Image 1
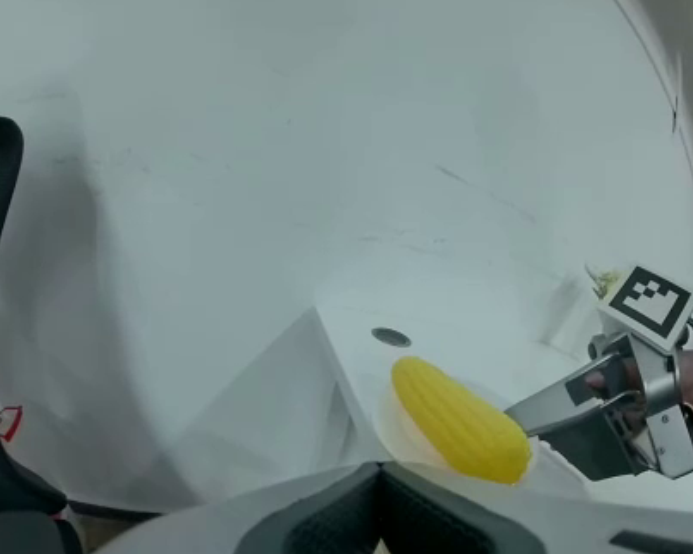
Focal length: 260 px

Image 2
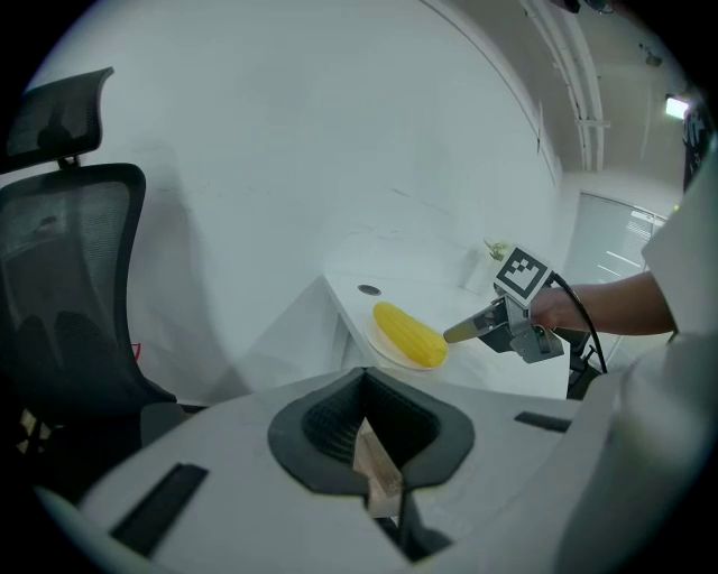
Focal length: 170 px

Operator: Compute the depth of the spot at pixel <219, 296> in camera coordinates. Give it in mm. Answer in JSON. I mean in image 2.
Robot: {"value_mm": 437}
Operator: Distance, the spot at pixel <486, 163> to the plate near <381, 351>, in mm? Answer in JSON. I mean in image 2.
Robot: {"value_mm": 1018}
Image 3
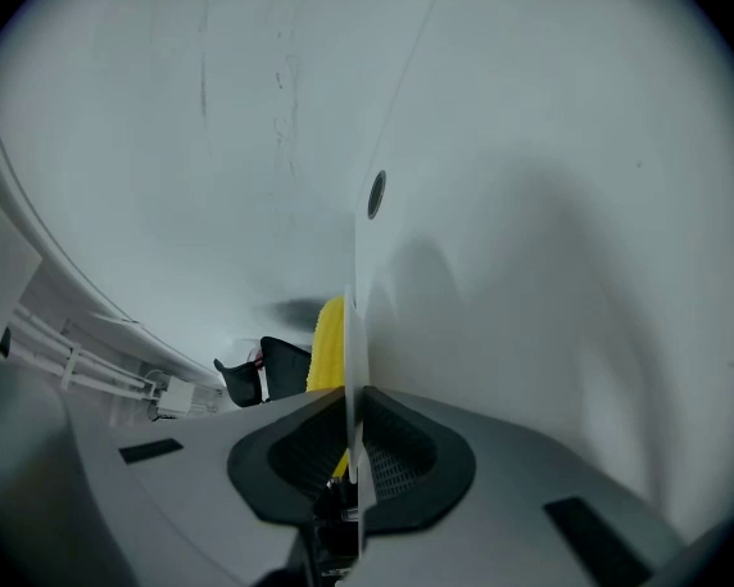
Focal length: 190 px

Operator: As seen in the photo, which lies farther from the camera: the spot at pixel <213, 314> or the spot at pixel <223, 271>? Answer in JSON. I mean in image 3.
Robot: {"value": "spot at pixel <213, 314>"}
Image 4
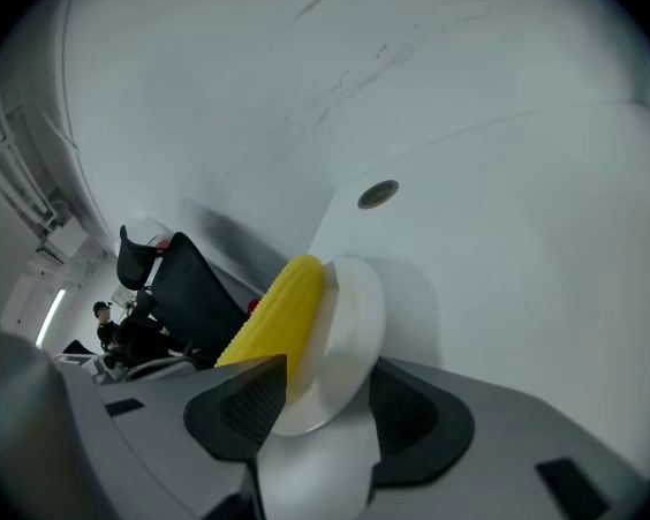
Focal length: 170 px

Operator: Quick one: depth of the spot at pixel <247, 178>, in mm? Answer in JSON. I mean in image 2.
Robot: {"value_mm": 353}
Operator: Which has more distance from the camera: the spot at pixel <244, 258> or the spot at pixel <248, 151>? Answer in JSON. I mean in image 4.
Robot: {"value": "spot at pixel <244, 258>"}
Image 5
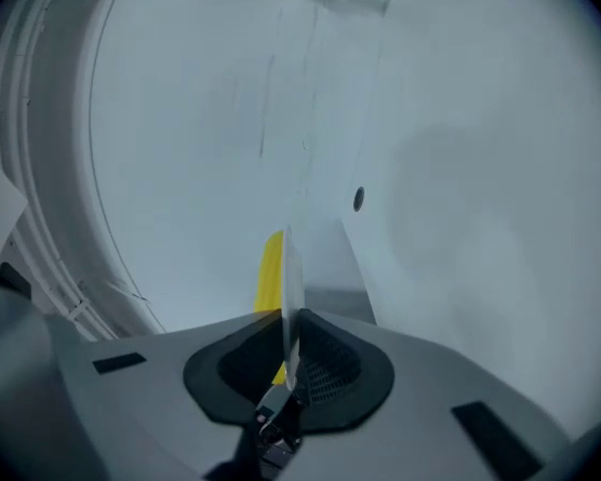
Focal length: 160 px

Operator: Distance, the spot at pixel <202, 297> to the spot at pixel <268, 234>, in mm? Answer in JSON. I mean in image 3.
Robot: {"value_mm": 519}
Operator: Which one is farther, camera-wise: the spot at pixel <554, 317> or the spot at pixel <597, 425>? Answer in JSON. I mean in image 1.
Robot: {"value": "spot at pixel <554, 317>"}
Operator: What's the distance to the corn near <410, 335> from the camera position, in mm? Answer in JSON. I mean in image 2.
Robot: {"value_mm": 249}
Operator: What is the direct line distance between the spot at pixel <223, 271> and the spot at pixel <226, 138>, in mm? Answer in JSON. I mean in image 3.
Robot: {"value_mm": 426}
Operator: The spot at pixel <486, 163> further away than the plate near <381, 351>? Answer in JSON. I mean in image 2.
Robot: {"value": true}
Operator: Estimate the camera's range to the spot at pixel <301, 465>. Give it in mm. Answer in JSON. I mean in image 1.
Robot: {"value_mm": 596}
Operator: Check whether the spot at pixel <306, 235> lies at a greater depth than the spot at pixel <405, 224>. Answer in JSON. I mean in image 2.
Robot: {"value": false}
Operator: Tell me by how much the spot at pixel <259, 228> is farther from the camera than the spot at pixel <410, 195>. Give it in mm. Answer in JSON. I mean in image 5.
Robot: {"value_mm": 425}
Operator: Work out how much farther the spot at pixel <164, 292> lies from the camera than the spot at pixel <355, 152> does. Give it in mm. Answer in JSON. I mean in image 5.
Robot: {"value_mm": 516}
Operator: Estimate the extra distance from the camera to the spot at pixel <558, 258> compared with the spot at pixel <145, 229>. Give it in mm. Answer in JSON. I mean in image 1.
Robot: {"value_mm": 247}
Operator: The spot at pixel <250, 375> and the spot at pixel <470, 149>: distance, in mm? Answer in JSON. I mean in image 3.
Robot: {"value_mm": 912}
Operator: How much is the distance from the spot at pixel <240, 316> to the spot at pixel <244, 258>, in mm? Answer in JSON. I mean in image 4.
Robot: {"value_mm": 288}
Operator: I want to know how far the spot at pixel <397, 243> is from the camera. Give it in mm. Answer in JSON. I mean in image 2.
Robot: {"value_mm": 611}
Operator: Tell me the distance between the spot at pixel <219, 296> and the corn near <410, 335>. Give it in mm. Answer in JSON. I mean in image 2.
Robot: {"value_mm": 551}
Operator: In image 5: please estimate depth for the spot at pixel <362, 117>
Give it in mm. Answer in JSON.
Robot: {"value_mm": 417}
